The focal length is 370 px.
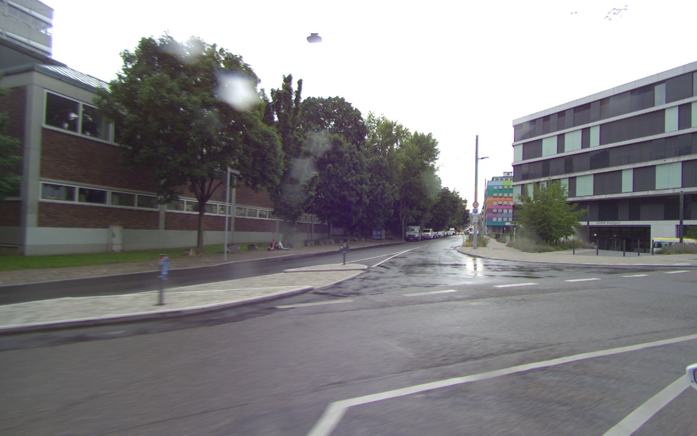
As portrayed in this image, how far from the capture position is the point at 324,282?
10.1 metres

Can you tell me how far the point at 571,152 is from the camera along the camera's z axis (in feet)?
191

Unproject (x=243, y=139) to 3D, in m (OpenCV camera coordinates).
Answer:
(-5.51, -3.96, 19.26)

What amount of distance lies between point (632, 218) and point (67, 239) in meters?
61.2

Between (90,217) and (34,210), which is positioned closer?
(34,210)

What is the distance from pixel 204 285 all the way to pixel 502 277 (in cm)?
862

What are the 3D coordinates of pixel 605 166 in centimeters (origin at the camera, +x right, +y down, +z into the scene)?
(3608, -691, 5120)

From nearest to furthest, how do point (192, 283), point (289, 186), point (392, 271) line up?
point (192, 283), point (392, 271), point (289, 186)

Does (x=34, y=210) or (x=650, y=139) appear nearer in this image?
(x=34, y=210)

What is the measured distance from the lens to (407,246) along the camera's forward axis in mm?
29279

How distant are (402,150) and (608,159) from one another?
29.6 m

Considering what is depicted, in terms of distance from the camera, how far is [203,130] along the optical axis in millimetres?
16502

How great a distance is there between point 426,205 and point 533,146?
71.5 ft

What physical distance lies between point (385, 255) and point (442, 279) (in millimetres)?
9548

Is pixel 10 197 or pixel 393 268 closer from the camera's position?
pixel 393 268

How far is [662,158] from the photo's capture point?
4522 centimetres

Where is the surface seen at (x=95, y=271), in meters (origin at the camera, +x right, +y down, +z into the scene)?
(-8.51, 1.73, 12.31)

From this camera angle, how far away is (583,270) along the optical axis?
1311cm

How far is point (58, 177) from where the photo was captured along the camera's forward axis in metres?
17.5

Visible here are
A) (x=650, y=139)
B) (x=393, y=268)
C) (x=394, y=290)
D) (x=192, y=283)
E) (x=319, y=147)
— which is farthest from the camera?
(x=650, y=139)

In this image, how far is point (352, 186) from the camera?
3661 centimetres

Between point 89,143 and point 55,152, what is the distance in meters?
1.76

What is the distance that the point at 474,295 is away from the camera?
812cm
